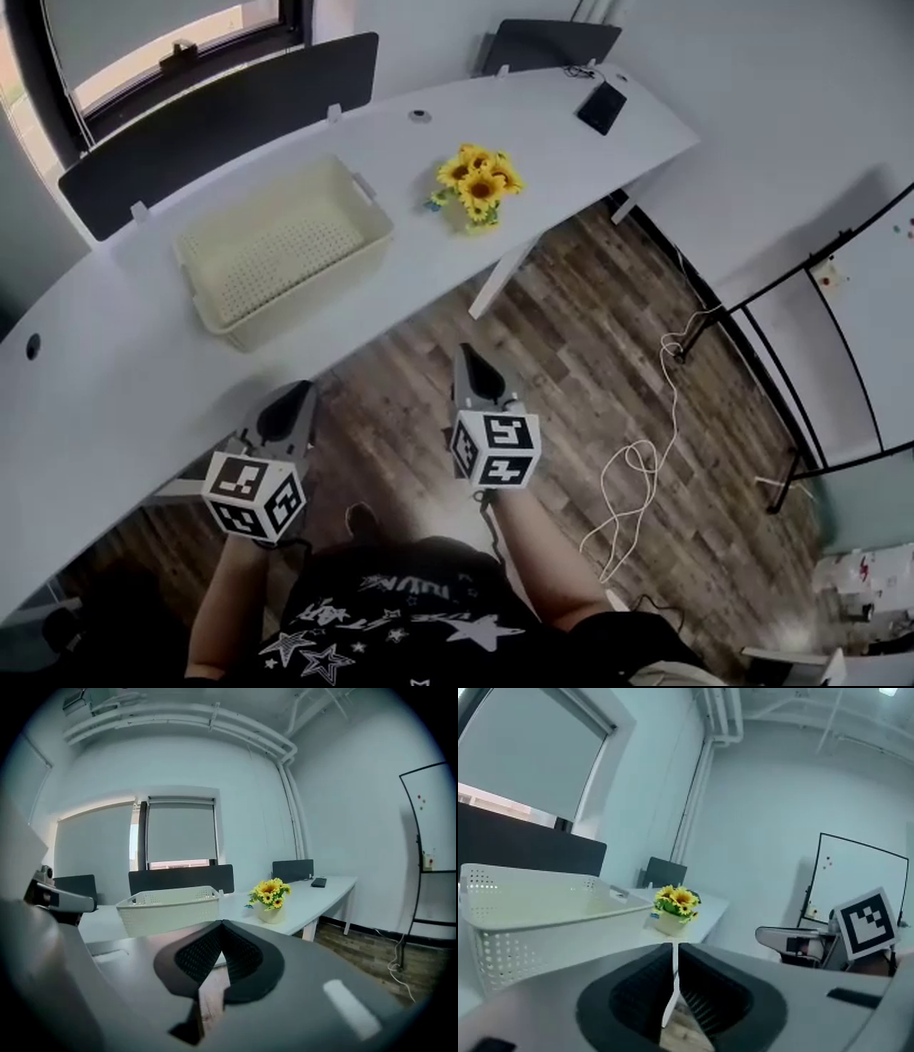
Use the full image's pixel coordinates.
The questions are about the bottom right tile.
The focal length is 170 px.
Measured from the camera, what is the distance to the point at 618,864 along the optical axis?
103.7cm

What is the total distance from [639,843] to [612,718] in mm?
864

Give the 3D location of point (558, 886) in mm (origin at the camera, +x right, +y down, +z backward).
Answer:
(-340, 47, -384)

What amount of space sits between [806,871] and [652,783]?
1877 millimetres

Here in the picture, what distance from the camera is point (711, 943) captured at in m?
1.972

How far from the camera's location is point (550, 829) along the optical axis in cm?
50.0

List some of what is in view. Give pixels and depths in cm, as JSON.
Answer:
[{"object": "basket", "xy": [530, 925], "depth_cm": 13.9}]

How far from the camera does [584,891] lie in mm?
462

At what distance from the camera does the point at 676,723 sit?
3.798 feet

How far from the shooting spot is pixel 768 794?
1885 mm

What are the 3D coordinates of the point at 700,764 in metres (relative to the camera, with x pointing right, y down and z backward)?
(0.181, -1.249, -1.798)

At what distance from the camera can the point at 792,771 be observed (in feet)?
5.957

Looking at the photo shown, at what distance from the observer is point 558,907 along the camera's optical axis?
392mm

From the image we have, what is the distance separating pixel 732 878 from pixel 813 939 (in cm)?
181.2

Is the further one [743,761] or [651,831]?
[743,761]

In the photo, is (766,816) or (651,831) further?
(766,816)

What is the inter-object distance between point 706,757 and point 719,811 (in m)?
0.675

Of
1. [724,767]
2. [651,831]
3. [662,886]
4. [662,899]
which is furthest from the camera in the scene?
[724,767]
